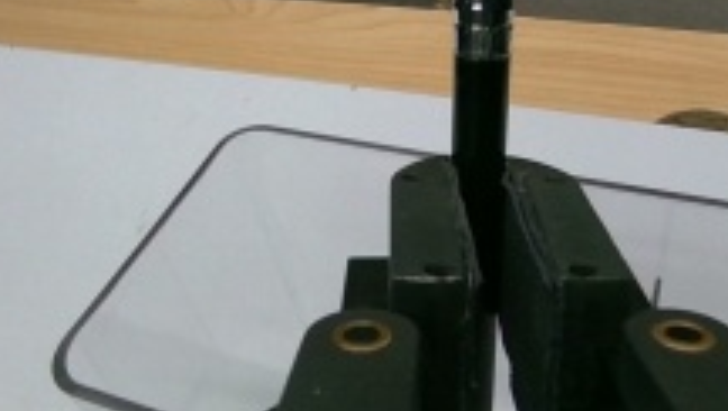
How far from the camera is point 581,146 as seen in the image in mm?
271

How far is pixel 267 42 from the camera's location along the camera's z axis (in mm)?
395

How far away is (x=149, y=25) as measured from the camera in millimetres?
429

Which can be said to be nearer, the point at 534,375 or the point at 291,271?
the point at 534,375

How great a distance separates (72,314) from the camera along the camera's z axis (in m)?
0.258

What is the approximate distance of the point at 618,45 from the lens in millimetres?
345

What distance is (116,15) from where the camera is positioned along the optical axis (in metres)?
0.445

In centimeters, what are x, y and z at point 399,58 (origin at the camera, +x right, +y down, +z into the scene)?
(1.9, -7.4, 36.4)

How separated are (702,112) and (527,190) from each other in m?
0.247

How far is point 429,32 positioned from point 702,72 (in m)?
0.135

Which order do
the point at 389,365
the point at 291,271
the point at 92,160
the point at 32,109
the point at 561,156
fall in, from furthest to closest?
the point at 32,109 > the point at 92,160 > the point at 561,156 > the point at 291,271 > the point at 389,365

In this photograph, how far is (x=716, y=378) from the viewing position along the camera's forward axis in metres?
0.062

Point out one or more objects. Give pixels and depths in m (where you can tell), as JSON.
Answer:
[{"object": "black pen", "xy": [476, 109], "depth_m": 0.089}, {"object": "clear holder", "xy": [207, 277]}]

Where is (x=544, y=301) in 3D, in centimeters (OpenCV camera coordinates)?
(1.9, 1.0, 7.7)

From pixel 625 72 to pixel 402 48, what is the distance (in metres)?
0.110

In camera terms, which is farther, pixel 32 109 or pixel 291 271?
pixel 32 109

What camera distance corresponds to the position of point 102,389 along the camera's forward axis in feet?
0.387

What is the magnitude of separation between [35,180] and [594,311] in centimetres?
28.8
